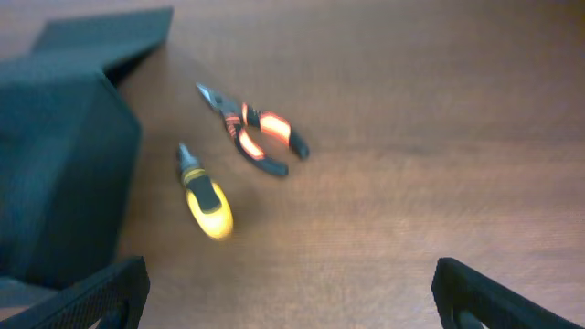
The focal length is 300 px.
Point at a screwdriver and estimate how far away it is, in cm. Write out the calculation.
Location: (206, 197)
Edges: (186, 198), (216, 183)
Apparent size = √((216 − 186)² + (198 − 183)²) = 34 px
True size ≈ 2.8 cm
Depth = focal length × true size / apparent size = 300 × 2.8 / 34 = 24.7 cm
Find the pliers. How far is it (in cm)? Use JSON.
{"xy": [240, 115], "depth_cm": 32.0}
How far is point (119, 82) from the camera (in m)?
0.382
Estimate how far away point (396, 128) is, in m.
0.314
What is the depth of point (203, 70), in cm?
38.4
